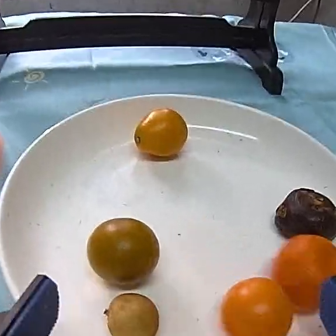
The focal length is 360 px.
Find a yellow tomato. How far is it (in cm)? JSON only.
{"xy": [162, 134], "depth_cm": 27.3}
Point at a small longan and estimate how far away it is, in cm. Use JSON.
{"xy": [132, 318], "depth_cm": 16.3}
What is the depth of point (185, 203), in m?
0.26
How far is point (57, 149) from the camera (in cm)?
25.4
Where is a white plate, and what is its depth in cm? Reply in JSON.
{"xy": [47, 183], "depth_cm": 23.8}
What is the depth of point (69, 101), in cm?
33.4
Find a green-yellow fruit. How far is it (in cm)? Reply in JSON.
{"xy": [123, 250], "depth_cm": 18.3}
